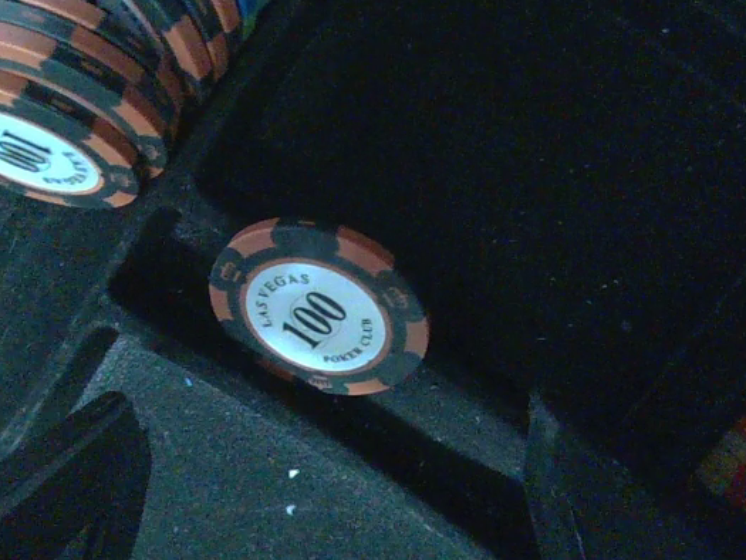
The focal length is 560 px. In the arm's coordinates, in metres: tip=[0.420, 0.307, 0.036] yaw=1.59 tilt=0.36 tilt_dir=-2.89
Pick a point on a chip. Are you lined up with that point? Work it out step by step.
Chip: at (306, 292)
Going straight down, the gripper lands at: (339, 395)
Offset right in the picture ≈ -0.005 m
Offset up in the picture ≈ 0.023 m
Picture right, in the arm's axes = (cos(yaw), sin(yaw)) = (cos(1.59), sin(1.59)) = (-0.019, 1.000)
Picture up, in the arm's axes = (-sin(yaw), cos(yaw)) = (-1.000, -0.019)
Move = offset right × picture right + offset up × picture up = -0.005 × (-0.019, 1.000) + 0.023 × (-1.000, -0.019) = (-0.023, -0.005) m
New position = tip + move = (0.420, 0.307) + (-0.023, -0.005) = (0.397, 0.302) m
Length of the move = √((-0.023)² + (-0.005)²) = 0.024 m
Lined up (within 0.02 m)? 0.024 ≥ 0.02, so no
